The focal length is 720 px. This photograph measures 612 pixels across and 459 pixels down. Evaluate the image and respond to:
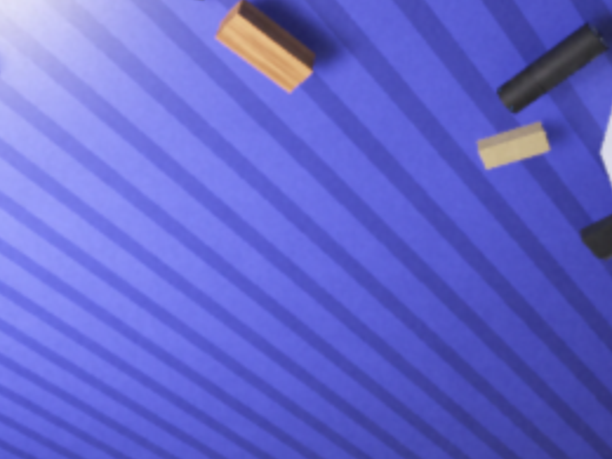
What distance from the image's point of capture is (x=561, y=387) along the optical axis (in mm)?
689

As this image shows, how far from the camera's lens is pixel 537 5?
0.406 metres

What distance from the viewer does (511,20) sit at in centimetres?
41.5

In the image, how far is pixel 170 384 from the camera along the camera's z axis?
2.410 feet
